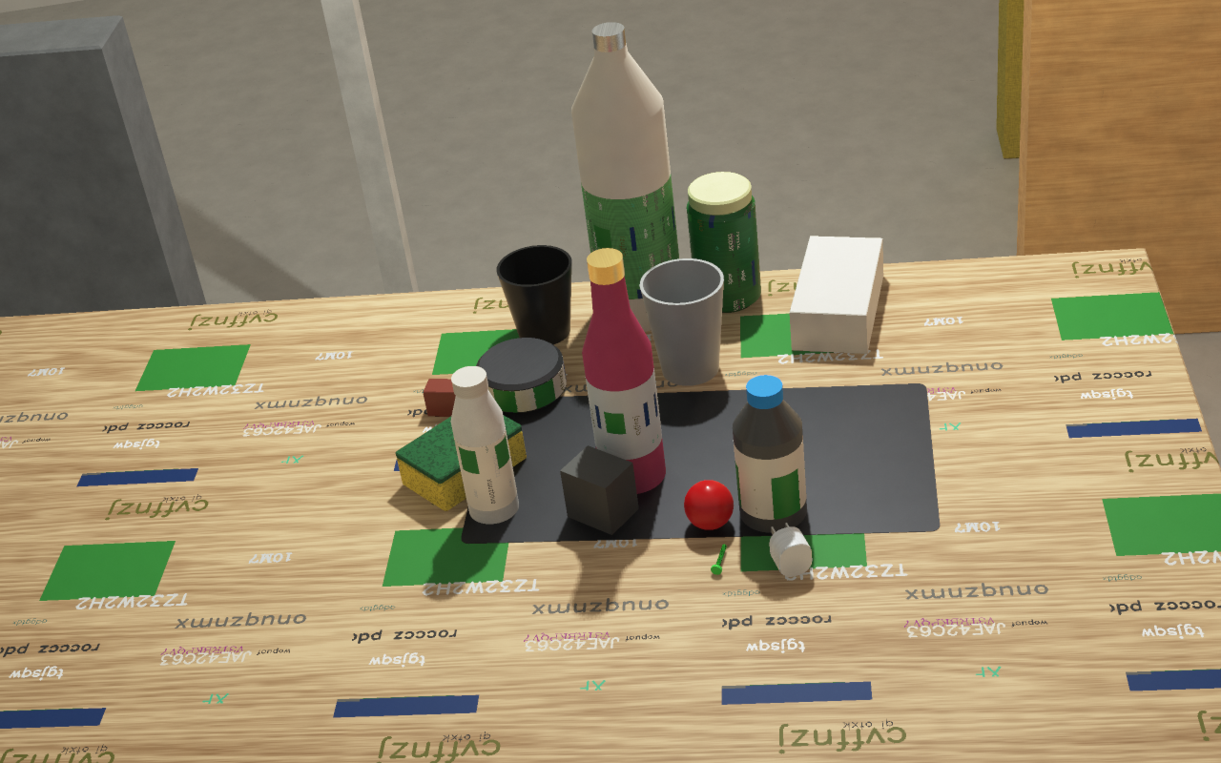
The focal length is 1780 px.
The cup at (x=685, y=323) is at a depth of 5.4 feet.
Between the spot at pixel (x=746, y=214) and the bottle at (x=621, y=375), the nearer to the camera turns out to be the bottle at (x=621, y=375).
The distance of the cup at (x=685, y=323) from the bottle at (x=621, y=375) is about 0.5 feet.
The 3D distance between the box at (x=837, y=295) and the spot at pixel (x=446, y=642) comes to 1.7 feet.
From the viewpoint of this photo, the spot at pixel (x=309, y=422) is 5.7 feet away.
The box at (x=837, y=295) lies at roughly 5.6 feet from the camera.
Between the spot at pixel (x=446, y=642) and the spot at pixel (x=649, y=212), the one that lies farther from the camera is the spot at pixel (x=649, y=212).
